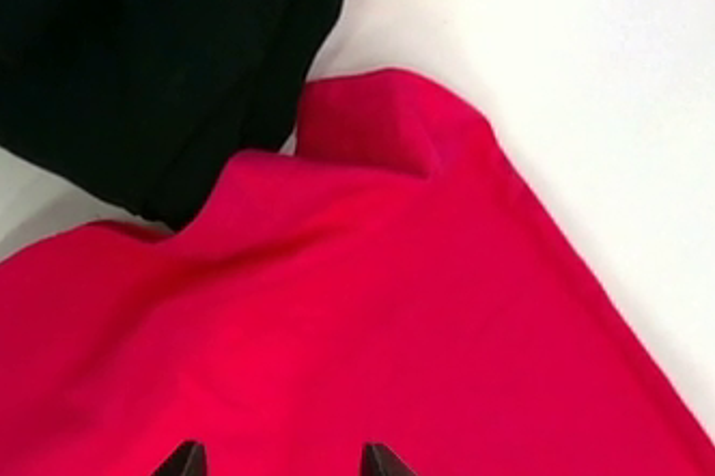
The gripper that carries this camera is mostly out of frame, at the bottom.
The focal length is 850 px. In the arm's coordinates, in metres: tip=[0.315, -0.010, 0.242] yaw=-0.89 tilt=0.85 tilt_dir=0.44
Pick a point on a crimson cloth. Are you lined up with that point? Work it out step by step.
Crimson cloth: pixel (375, 285)
Spot straight below the gripper: (149, 377)
Offset right in the picture ≈ 0.102 m
Offset up in the picture ≈ 0.040 m
Picture right, in the arm's axes = (cos(yaw), sin(yaw)) = (cos(-0.89), sin(-0.89)) = (0.629, -0.777)
Picture up, in the arm's axes = (-sin(yaw), cos(yaw)) = (0.777, 0.629)
Move = offset right × picture right + offset up × picture up = 0.102 × (0.629, -0.777) + 0.040 × (0.777, 0.629) = (0.095, -0.054) m
Target = tip + move = (0.315, -0.010) + (0.095, -0.054) = (0.410, -0.064) m
Distance to move = √(0.095² + (-0.054)²) = 0.109 m
Lined up (within 0.02 m)? 0.109 ≥ 0.02, so no
